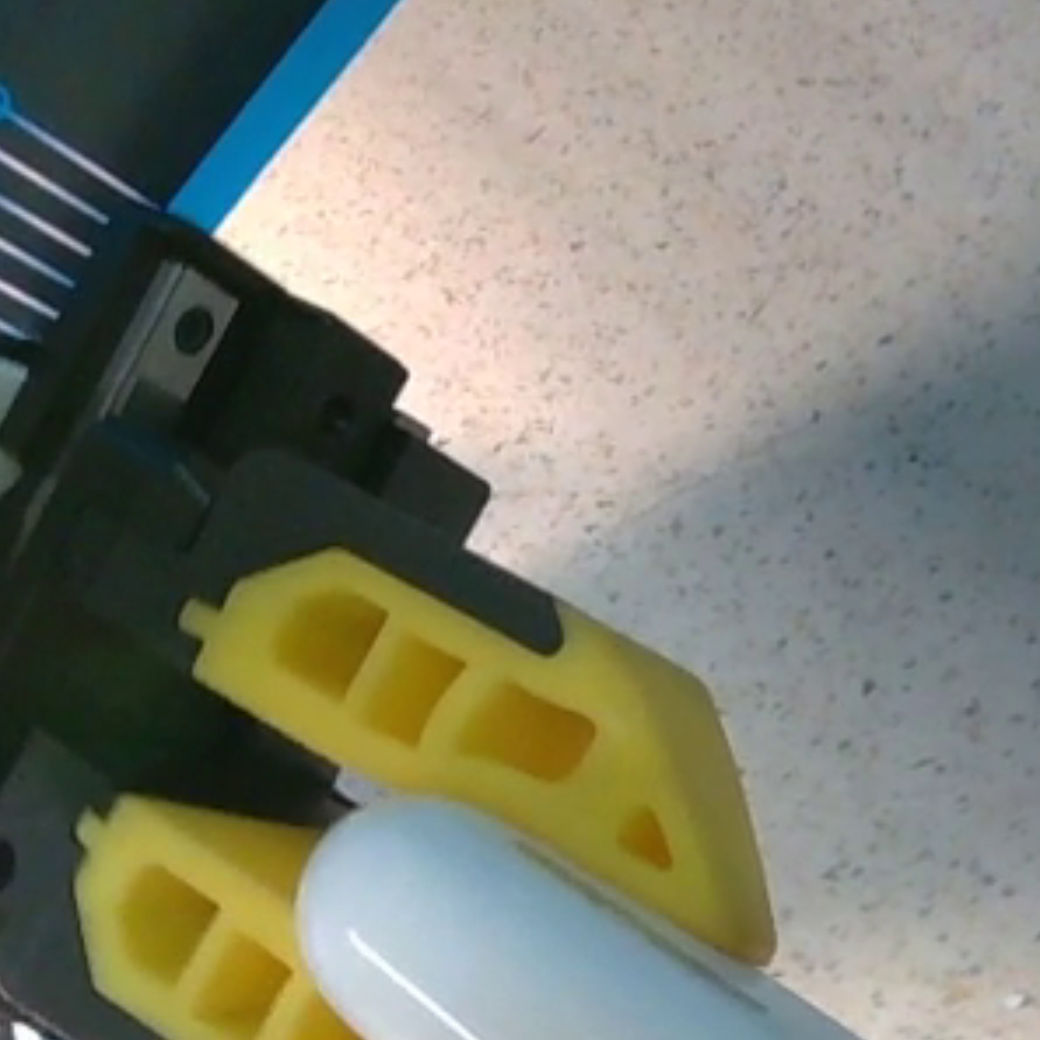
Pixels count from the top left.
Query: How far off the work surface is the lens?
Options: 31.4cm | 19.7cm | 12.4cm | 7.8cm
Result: 31.4cm
